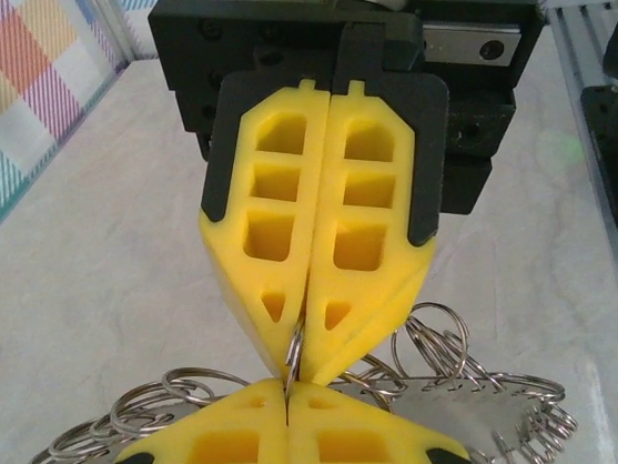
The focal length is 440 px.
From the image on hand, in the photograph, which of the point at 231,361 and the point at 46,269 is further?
the point at 46,269

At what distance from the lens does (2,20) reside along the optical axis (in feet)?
1.975

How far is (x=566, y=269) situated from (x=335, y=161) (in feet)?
1.194

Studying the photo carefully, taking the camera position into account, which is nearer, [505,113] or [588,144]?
[505,113]

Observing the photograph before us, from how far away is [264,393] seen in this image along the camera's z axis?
0.081 meters

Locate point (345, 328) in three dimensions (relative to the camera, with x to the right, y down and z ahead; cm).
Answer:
(0.7, 1.9, 8.6)

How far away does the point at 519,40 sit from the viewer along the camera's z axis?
11.7 cm

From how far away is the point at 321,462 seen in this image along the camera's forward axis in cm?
6.0

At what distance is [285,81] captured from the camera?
10.1 centimetres

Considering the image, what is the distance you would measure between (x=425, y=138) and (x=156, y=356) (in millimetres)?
368

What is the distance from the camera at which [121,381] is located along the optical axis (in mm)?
383

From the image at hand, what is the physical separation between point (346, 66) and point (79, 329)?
0.431m

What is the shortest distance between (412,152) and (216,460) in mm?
70

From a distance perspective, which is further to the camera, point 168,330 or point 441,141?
point 168,330

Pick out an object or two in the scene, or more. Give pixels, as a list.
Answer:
- keyring (294, 357)
- flat metal strip (489, 405)

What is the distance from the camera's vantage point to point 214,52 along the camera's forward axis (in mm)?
117

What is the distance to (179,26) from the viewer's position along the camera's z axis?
112 millimetres

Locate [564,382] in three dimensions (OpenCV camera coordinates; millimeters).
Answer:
(187, 110, 325)
